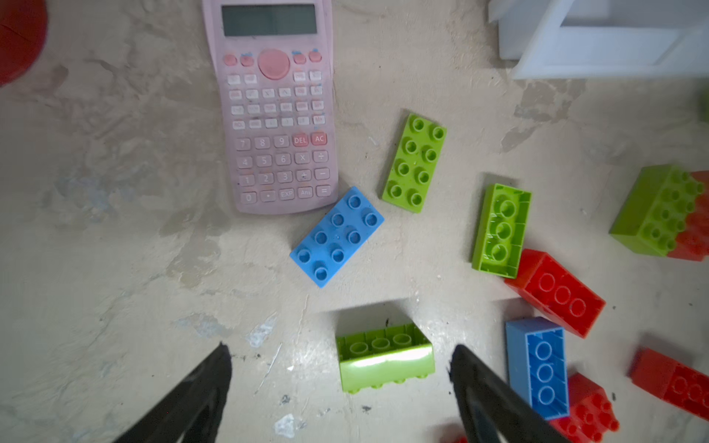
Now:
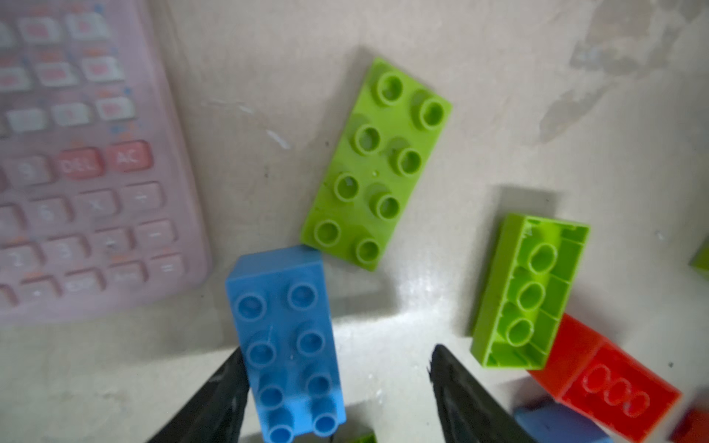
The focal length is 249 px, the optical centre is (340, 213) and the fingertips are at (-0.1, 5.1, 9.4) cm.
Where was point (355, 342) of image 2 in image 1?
[404, 256]
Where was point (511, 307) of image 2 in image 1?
[492, 237]
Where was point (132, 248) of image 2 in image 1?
[311, 179]
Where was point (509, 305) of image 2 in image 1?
[491, 236]
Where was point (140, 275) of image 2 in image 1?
[311, 193]
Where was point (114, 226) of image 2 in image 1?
[306, 168]
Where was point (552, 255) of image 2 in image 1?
[514, 208]
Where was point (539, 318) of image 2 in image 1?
[511, 248]
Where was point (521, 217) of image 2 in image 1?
[493, 184]
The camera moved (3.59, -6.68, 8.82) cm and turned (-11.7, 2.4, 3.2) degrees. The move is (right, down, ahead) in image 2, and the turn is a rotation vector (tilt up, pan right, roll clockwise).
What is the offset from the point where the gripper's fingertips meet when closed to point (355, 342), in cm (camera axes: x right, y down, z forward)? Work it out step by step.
In image 1: (404, 256)
Lens distortion: small
Corrected for the turn = (404, 256) rotated by (11.7, -2.4, -3.2) degrees = (393, 201)
Parallax in y = 201 - 342 = -141 px
Pixels from centre = 201 - 213 = -12 px
Depth = (focal length * move down - pixels from centre * move ahead) / parallax = (249 * (-6.68) - (-12) * 8.82) / (-141) = (-1663.32 - (-105.84)) / (-141) = -1557.48 / (-141) = 11.0 cm
Right of the camera ~ 0.7 cm
Down from the camera ~ 5.4 cm
From the fingertips = (right, down, depth) - fingertips = (0.7, 5.4, 11.0) - (-0.1, 5.1, 9.4) = (0.8, 0.3, 1.6) cm
Between the fingers? maybe
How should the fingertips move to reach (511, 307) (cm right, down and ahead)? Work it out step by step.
In image 1: (492, 237)
Lens distortion: small
Corrected for the turn = (492, 237) rotated by (11.7, -2.4, -3.2) degrees = (478, 178)
Parallax in y = 178 - 307 = -129 px
Pixels from centre = 178 - 213 = -35 px
Depth = (focal length * move down - pixels from centre * move ahead) / parallax = (249 * (-6.68) - (-35) * 8.82) / (-129) = (-1663.32 - (-308.7)) / (-129) = -1354.62 / (-129) = 10.5 cm
Right of the camera ~ 7.3 cm
Down from the camera ~ 3.7 cm
From the fingertips = (right, down, depth) - fingertips = (7.3, 3.7, 10.5) - (-0.1, 5.1, 9.4) = (7.4, -1.4, 1.1) cm
Between the fingers? no
